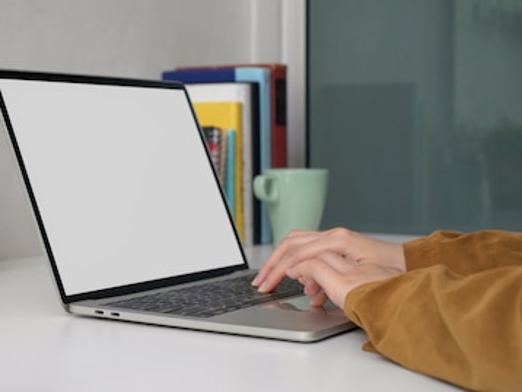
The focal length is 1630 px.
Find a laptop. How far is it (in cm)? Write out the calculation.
Pixel: (139, 207)
Edge pixels: (5, 70), (276, 338)
Apparent span = √((276 − 5)² + (338 − 70)²) = 381 px
Real span ≈ 34.4 cm
Distance from the camera = focal length × real span / apparent span = 1630 × 34.4 / 381 = 147.2 cm
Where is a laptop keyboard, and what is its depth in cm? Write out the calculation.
Pixel: (209, 298)
Edge pixels: (107, 305), (302, 289)
Apparent span = √((302 − 107)² + (305 − 289)²) = 196 px
Real span ≈ 16.6 cm
Distance from the camera = focal length × real span / apparent span = 1630 × 16.6 / 196 = 138.1 cm
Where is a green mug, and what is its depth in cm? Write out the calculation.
Pixel: (292, 198)
Edge pixels: (267, 210), (327, 181)
Apparent span = √((327 − 267)² + (210 − 181)²) = 67 px
Real span ≈ 7.8 cm
Distance from the camera = focal length × real span / apparent span = 1630 × 7.8 / 67 = 189.8 cm
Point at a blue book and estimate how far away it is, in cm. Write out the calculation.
Pixel: (258, 123)
Edge pixels: (226, 69), (270, 242)
Apparent span = √((270 − 226)² + (242 − 69)²) = 179 px
Real span ≈ 22.0 cm
Distance from the camera = focal length × real span / apparent span = 1630 × 22.0 / 179 = 200.3 cm
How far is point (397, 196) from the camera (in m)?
2.11
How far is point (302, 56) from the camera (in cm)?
222.1
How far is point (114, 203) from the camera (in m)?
1.48
